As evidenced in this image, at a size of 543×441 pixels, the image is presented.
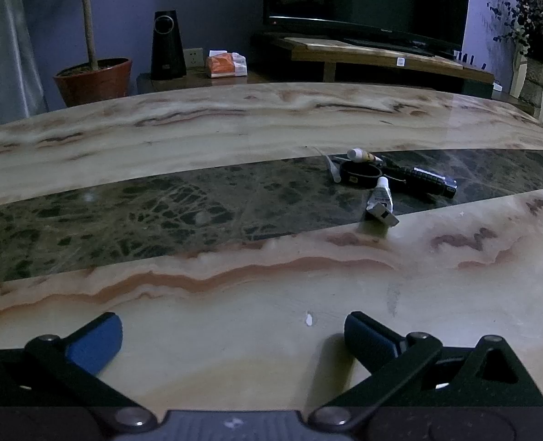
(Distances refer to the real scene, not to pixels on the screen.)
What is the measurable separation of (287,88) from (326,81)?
649 millimetres

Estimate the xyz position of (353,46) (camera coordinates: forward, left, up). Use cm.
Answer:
(107.6, -30.3, 61.4)

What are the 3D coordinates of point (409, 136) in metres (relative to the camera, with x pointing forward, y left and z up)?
(0.383, -0.169, 0.102)

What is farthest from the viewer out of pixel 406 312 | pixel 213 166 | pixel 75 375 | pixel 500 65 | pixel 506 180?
pixel 500 65

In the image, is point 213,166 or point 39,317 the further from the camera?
point 213,166

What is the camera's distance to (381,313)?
0.167 meters

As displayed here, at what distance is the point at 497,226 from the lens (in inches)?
9.54

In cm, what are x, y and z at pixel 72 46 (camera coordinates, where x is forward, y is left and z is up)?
(104.5, 75.6, 70.4)

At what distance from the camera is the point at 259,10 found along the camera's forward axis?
1241 mm

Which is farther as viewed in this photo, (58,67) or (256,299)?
(58,67)

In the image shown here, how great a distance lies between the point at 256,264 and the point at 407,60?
1282mm

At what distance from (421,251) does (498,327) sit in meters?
0.073

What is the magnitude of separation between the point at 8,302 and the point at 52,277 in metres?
0.032

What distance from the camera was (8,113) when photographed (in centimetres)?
79.0

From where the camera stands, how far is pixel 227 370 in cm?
13.6

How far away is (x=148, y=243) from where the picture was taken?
20.0cm

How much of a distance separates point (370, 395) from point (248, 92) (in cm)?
47.8

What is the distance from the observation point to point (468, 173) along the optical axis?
319 millimetres

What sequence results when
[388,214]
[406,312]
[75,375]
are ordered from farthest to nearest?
[388,214] > [406,312] > [75,375]

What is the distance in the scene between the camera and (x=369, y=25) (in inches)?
45.54

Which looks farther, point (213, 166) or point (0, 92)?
point (0, 92)

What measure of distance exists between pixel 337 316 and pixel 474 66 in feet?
5.977

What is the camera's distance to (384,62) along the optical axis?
111.8 centimetres
